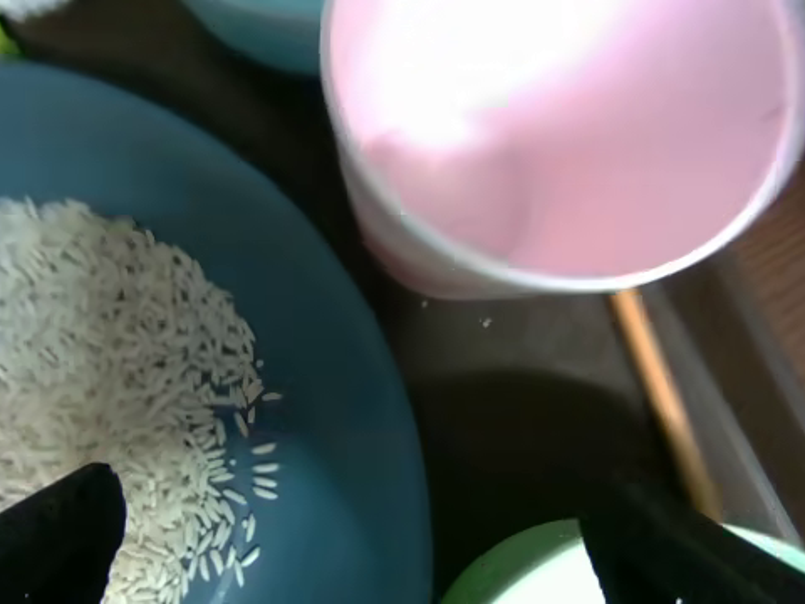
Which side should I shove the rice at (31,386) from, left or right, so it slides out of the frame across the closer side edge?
right
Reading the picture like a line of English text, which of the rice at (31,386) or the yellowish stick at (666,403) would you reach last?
the yellowish stick
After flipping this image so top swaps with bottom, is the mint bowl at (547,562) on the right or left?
right
